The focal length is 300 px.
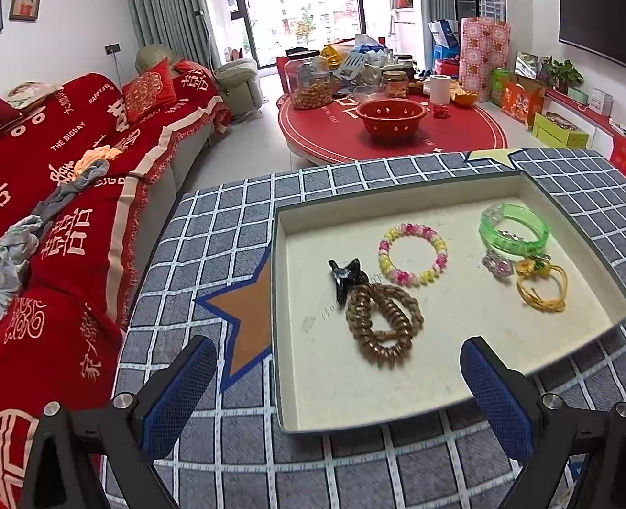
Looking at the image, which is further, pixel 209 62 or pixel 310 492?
pixel 209 62

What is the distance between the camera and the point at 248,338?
23.2cm

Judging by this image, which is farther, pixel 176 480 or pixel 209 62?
pixel 209 62

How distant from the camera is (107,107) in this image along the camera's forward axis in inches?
54.89

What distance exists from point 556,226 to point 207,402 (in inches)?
14.44

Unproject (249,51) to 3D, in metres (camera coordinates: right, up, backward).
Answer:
(-1.017, 3.001, -3.593)

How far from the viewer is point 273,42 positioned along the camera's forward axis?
3550 mm

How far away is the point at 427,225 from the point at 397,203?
3.9cm

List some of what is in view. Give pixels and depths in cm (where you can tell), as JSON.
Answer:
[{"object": "green bangle", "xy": [514, 230]}, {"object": "red sofa", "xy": [20, 177]}, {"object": "black hair clip", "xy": [345, 277], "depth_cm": 23.2}, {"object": "brown wooden bead bracelet", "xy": [382, 318]}, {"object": "shallow cream tray", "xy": [431, 380], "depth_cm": 17.6}, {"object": "silver charm", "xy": [498, 263], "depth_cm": 21.8}]

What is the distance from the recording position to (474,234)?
259mm

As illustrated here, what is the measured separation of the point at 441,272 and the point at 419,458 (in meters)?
0.153

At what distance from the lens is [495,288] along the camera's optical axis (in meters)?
0.212

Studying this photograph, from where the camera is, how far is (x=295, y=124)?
875 mm

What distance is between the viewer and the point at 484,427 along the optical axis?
0.476 ft

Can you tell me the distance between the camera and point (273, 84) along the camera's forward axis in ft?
10.740

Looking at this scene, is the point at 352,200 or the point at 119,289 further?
the point at 119,289

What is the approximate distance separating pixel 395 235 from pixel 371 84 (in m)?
0.962

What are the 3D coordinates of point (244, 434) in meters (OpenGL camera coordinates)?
(-0.050, -0.125, -0.176)
